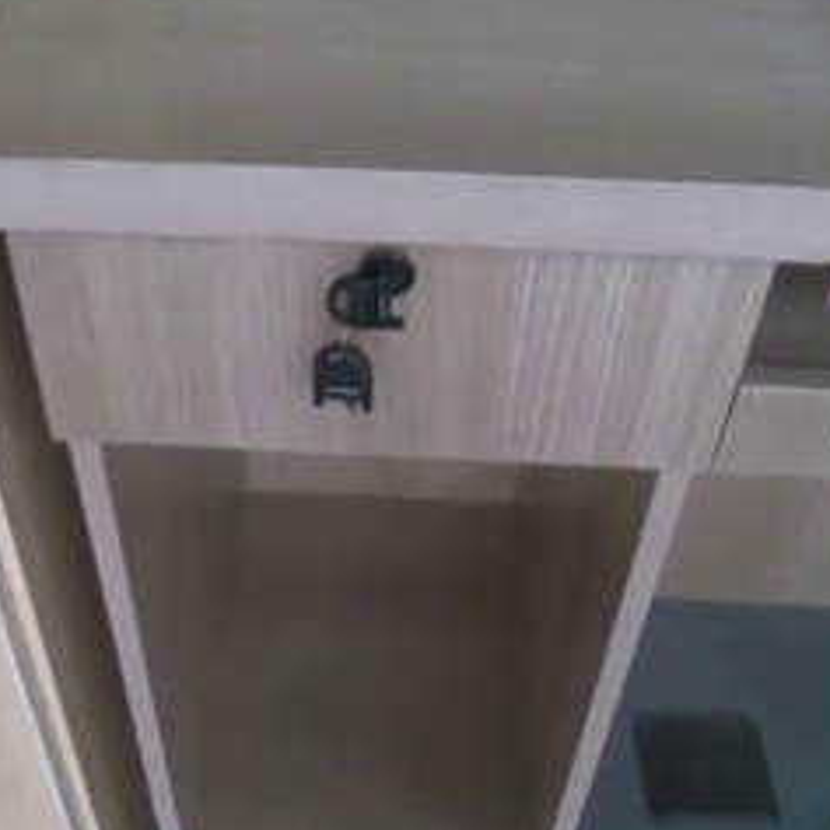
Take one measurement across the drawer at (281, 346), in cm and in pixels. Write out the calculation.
Physical size: about 28.4 cm
Edges: (32, 336), (739, 365)
Size in pixels = sqrt((739 - 32)^2 + (365 - 336)^2) = 708 px
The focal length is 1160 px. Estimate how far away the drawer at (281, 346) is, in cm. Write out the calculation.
Depth = focal length * physical size / size in pixels = 1160 * 28.4 / 708 = 46.5 cm
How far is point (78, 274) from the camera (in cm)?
44.4
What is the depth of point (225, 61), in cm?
44.5
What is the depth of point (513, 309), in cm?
44.5
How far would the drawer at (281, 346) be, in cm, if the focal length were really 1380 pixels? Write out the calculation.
Depth = focal length * physical size / size in pixels = 1380 * 28.4 / 708 = 55.4 cm
